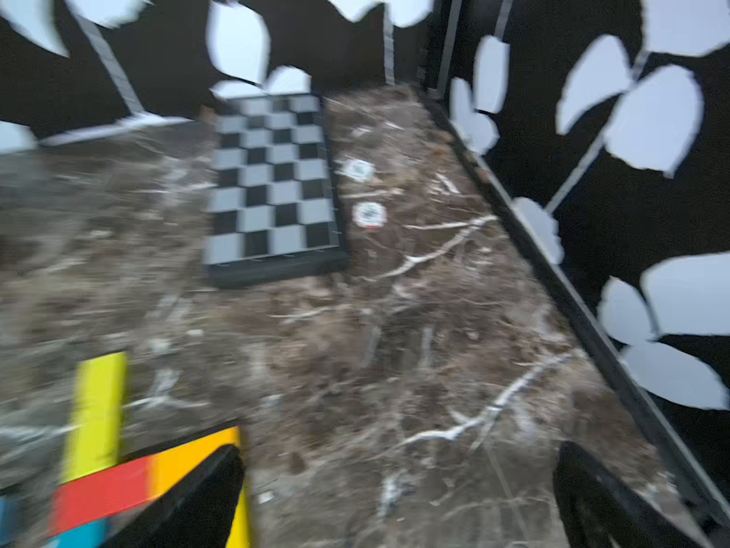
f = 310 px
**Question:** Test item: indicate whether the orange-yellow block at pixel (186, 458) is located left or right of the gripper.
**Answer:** My answer: left.

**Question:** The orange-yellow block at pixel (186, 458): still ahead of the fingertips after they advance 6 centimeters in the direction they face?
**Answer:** yep

